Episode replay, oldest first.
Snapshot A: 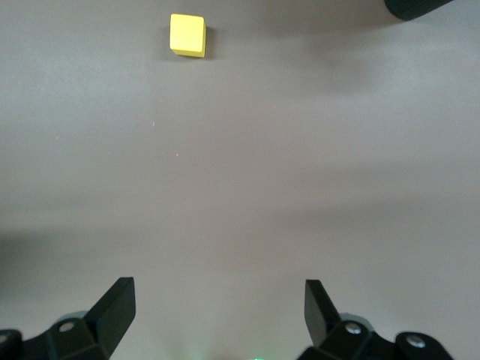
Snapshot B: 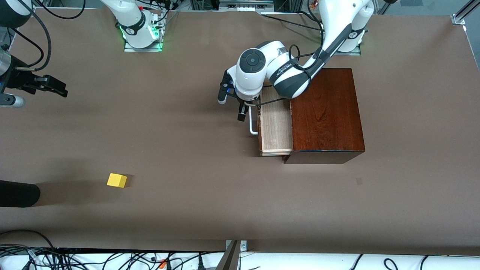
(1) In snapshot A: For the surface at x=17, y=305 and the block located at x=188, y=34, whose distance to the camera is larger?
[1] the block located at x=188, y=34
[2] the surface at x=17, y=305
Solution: [2]
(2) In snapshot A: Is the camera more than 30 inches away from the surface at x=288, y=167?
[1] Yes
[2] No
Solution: [2]
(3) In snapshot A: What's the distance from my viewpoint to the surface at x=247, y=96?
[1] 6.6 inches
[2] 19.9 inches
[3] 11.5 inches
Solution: [2]
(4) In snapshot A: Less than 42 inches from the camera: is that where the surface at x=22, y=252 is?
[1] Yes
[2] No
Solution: [1]
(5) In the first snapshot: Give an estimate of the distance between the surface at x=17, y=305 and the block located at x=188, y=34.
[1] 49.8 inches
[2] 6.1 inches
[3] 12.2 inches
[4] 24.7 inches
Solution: [4]
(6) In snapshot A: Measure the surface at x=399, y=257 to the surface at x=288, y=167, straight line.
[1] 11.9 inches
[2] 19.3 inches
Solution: [1]
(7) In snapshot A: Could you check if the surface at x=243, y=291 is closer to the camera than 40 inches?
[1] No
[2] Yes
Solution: [2]
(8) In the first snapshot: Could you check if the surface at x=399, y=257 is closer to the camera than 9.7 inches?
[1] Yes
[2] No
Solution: [2]
